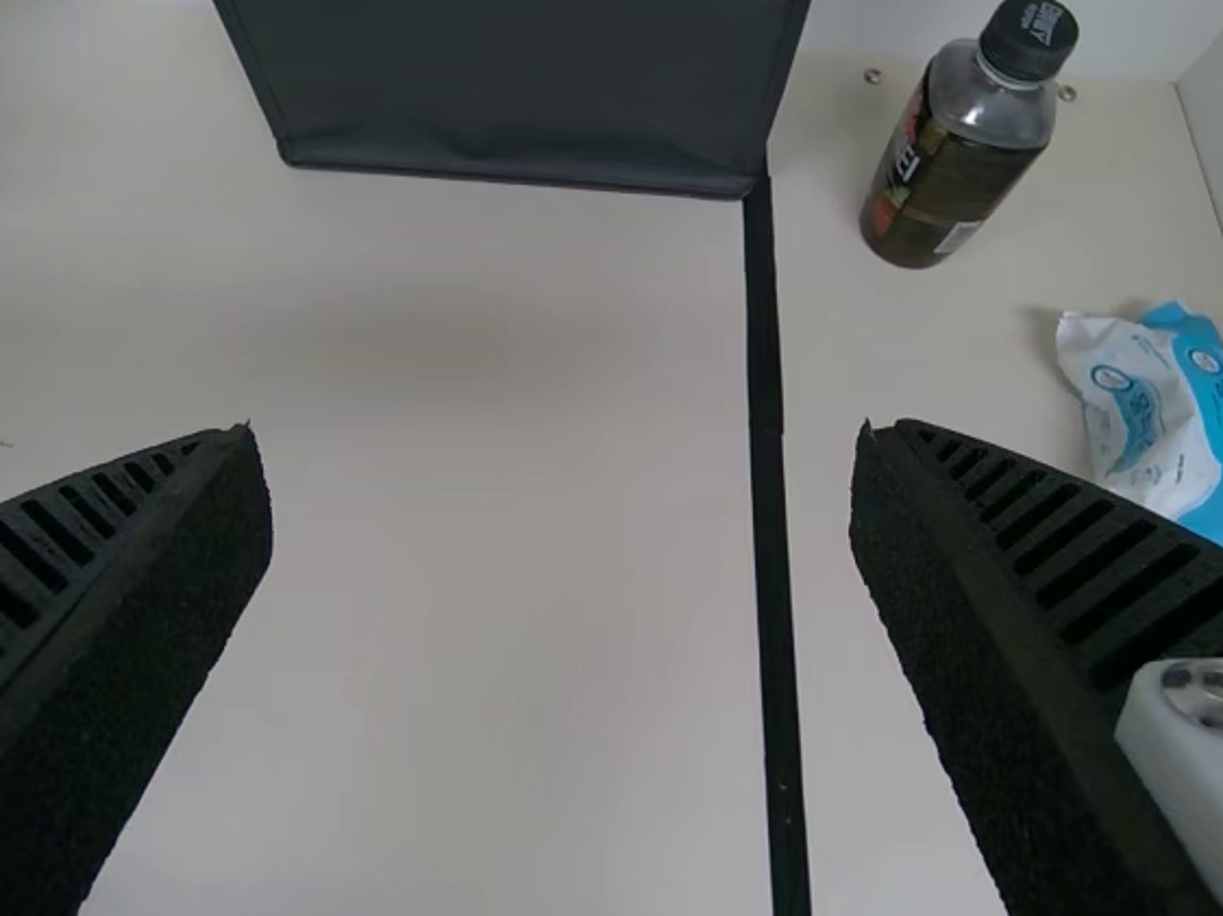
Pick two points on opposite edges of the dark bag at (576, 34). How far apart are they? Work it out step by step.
True size ~ 29.1 cm
Endpoints: (229, 34), (799, 34)
Apparent size = 799 - 229 = 570 px
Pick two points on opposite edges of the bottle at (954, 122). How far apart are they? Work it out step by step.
True size ~ 6.9 cm
Endpoints: (910, 100), (1033, 162)
Apparent size = sqrt((1033 - 910)**2 + (162 - 100)**2) = 138 px
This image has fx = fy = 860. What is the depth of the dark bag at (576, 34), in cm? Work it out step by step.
Depth = focal length * true size / apparent size = 860 * 29.1 / 570 = 43.9 cm
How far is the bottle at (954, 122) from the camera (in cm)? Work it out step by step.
Depth = focal length * true size / apparent size = 860 * 6.9 / 138 = 43.0 cm
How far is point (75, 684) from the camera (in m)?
0.072
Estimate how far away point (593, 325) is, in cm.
49.3
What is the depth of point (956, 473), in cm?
10.1
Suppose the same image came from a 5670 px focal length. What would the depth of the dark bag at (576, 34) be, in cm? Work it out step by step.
Depth = focal length * true size / apparent size = 5670 * 29.1 / 570 = 289.5 cm
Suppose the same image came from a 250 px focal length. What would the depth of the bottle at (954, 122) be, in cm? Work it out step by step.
Depth = focal length * true size / apparent size = 250 * 6.9 / 138 = 12.5 cm
